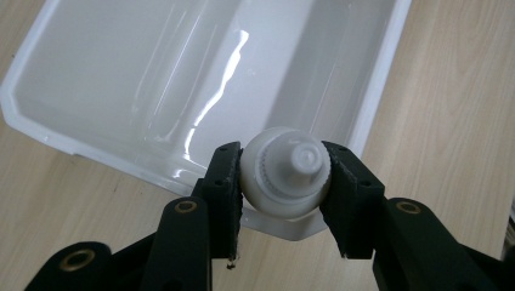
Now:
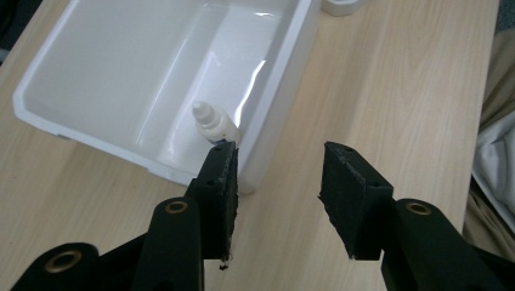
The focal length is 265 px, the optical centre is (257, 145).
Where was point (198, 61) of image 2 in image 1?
[217, 44]
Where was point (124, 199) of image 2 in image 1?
[131, 206]
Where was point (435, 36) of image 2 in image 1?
[487, 38]
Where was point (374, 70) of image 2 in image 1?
[419, 73]
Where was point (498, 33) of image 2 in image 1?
out of view
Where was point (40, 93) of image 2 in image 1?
[35, 89]
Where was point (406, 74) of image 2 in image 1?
[453, 79]
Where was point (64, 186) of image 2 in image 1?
[54, 187]
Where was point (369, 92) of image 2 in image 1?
[413, 97]
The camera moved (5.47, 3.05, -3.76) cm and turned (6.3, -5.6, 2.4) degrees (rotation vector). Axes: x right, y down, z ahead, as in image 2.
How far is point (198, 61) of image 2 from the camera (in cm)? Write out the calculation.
Same point in image 1: (217, 44)
Lens distortion: small
With the camera's turn undone = (217, 44) rotated by (-6.3, 5.6, -2.4) degrees = (241, 78)
Disparity in x = 241 − 198 = 43 px
Pixels from centre = 241 − 257 = -16 px
Depth = (focal length × move right − pixels from centre × move ahead) / disparity = (265 × 5.47 − (-16) × (-3.76)) / 43 = (1449.55 − 60.16) / 43 = 1389.39 / 43 = 32.3 cm
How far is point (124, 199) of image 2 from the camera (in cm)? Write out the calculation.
Same point in image 1: (131, 206)
Lens distortion: small
With the camera's turn undone = (131, 206) rotated by (-6.3, 5.6, -2.4) degrees = (161, 239)
Disparity in y = 239 − 199 = 40 px
Pixels from centre = 239 − 145 = 94 px
Depth = (focal length × move down − pixels from centre × move ahead) / disparity = (265 × 3.05 − 94 × (-3.76)) / 40 = (808.25 − (-353.44)) / 40 = 1161.69 / 40 = 29.0 cm
